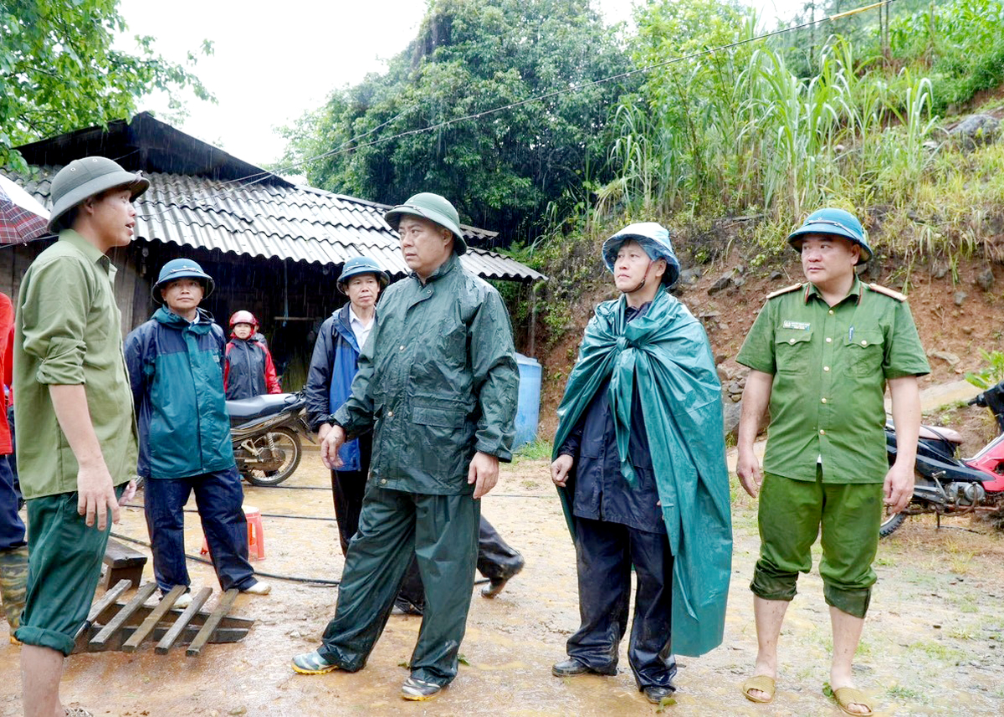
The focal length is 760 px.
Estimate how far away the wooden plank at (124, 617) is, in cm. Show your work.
Edges: (155, 582), (94, 646)
Actual size ≈ 38.3 cm
Size in the image = √((155 - 94)² + (646 - 582)²) = 88 px
Distance from the camera = focal length · actual size / size in the image = 760 · 38.3 / 88 = 330.8 cm
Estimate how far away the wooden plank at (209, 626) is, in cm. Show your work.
Edges: (235, 588), (191, 655)
Actual size ≈ 35.1 cm
Size in the image = √((235 - 191)² + (655 - 588)²) = 80 px
Distance from the camera = focal length · actual size / size in the image = 760 · 35.1 / 80 = 333.4 cm
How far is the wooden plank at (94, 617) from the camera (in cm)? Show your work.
Edges: (126, 579), (72, 652)
Actual size ≈ 40.7 cm
Size in the image = √((126 - 72)² + (652 - 579)²) = 91 px
Distance from the camera = focal length · actual size / size in the image = 760 · 40.7 / 91 = 339.9 cm
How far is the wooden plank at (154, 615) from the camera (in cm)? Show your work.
Edges: (182, 585), (125, 651)
Actual size ≈ 37.5 cm
Size in the image = √((182 - 125)² + (651 - 585)²) = 87 px
Distance from the camera = focal length · actual size / size in the image = 760 · 37.5 / 87 = 327.6 cm
